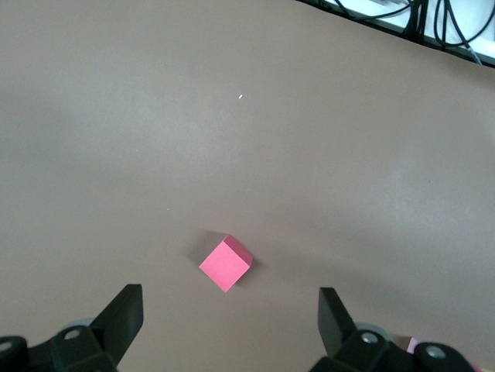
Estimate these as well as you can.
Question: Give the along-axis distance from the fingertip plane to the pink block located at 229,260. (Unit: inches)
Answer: ~12.1 in

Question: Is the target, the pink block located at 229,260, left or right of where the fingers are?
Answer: Left

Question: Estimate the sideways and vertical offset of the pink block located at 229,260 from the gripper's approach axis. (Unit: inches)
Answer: Left: 0.9 in, then down: 3.0 in

